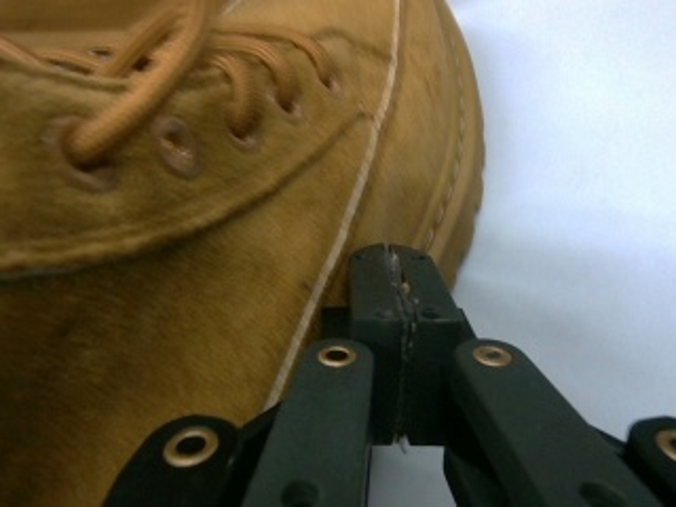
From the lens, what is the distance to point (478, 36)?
0.209 meters

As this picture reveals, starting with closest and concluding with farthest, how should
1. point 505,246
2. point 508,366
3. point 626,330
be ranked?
point 508,366, point 626,330, point 505,246

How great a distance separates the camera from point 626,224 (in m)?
0.151

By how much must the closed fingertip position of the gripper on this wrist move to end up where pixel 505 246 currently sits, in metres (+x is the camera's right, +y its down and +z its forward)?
(0.048, -0.009, 0.047)

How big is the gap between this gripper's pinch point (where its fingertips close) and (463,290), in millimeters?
55

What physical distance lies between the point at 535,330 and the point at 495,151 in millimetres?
73

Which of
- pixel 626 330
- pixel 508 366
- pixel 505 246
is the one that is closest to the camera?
pixel 508 366

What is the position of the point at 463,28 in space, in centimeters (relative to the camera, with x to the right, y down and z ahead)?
(5.9, -10.6, 21.4)

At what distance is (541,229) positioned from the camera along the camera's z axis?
0.520ft

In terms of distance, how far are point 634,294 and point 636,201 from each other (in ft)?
0.113

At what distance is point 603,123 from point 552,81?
2.9 centimetres

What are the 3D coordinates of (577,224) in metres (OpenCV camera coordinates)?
(0.082, -0.010, 0.156)

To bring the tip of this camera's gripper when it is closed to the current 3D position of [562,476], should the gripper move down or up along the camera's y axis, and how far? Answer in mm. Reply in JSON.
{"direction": "down", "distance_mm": 17}

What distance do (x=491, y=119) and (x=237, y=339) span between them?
0.148 meters

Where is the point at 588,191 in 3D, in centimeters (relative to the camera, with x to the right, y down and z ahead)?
(8.8, -2.2, 16.0)

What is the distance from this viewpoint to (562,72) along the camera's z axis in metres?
0.186

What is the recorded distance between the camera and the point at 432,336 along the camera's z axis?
0.255 feet

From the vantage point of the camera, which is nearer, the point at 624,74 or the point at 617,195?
the point at 617,195

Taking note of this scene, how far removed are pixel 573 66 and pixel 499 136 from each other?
0.147 feet

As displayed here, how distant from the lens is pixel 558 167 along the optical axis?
0.167 metres

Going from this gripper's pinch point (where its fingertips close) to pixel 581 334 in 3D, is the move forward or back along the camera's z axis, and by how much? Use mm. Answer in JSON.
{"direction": "forward", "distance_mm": 27}

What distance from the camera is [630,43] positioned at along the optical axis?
18.3 cm

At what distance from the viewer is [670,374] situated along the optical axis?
0.128 meters

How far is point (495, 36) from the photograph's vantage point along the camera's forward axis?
206 mm

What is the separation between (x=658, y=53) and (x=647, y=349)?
0.122m

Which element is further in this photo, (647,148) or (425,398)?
(647,148)

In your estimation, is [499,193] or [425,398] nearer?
[425,398]
